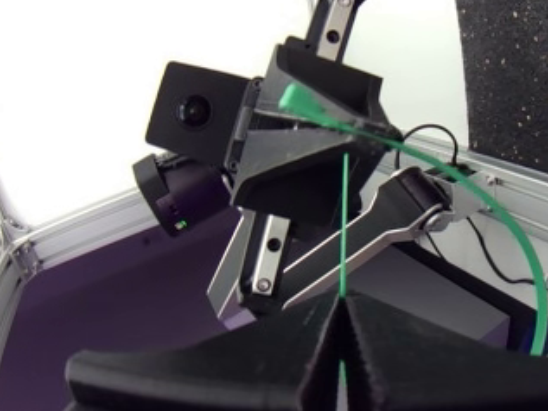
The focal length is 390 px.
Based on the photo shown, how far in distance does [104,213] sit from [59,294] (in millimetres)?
2139

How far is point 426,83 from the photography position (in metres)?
0.56

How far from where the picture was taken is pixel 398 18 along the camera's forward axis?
55.9cm

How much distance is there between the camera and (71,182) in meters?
0.69

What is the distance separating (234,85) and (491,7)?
37.3 cm

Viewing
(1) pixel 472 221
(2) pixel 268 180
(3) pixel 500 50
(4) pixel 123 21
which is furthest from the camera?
(4) pixel 123 21

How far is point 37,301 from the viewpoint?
2.34 metres

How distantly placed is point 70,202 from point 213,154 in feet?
2.07

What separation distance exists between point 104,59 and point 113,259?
2186 mm

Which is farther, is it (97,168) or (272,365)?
(97,168)

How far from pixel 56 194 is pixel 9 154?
126 millimetres

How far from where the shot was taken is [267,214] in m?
0.18

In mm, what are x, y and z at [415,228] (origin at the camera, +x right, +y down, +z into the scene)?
(173, 29, 460)

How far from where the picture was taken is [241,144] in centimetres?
18.4

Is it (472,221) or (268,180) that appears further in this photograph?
(472,221)

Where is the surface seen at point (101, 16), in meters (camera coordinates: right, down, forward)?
(-0.334, -0.338, 0.617)

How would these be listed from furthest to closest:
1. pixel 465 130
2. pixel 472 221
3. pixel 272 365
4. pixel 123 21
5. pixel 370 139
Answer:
pixel 123 21
pixel 472 221
pixel 465 130
pixel 370 139
pixel 272 365

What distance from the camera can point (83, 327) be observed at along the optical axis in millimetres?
2040

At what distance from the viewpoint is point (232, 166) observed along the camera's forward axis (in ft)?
0.62

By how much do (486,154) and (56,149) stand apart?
2.402 feet

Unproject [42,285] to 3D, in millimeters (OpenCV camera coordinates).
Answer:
(-1636, 552, 2357)

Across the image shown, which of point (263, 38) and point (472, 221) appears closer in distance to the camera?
point (472, 221)

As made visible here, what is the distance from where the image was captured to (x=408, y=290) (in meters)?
1.52
